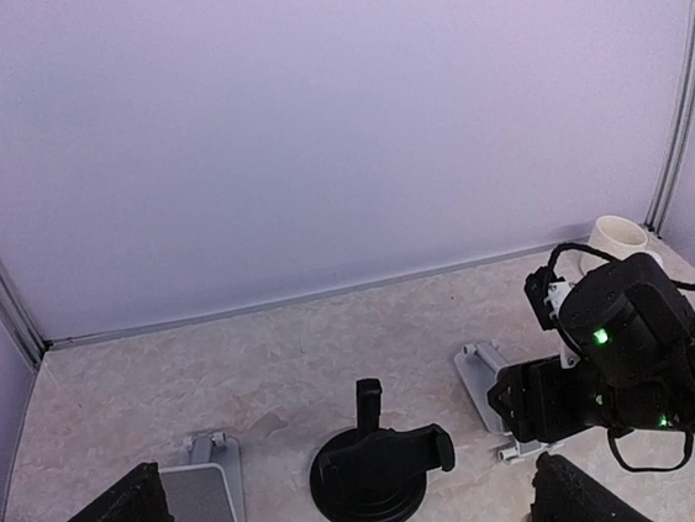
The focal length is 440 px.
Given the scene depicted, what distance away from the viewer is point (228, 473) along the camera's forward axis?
0.390 metres

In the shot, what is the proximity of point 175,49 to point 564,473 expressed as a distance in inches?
20.05

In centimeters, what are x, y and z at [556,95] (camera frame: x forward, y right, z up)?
(57.8, 31.5, 25.2)

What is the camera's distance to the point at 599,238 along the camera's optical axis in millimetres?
592

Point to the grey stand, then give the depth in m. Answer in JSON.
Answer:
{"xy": [205, 501], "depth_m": 0.320}

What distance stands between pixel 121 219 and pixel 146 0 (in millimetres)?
275

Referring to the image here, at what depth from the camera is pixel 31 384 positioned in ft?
1.759

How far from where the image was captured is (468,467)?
1.283 ft

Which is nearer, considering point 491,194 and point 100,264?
point 100,264

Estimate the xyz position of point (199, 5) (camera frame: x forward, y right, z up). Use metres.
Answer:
(0.406, -0.162, 0.283)

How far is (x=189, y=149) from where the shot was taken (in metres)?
0.495

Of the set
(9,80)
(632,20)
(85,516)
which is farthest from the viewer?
(632,20)

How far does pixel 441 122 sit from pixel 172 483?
1.726 ft

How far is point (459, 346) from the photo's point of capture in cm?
53.0

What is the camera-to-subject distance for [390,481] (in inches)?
9.19

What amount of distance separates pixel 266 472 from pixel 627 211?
0.802 m

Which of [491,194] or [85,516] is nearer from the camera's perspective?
[85,516]

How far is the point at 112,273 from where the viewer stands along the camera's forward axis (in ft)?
1.806
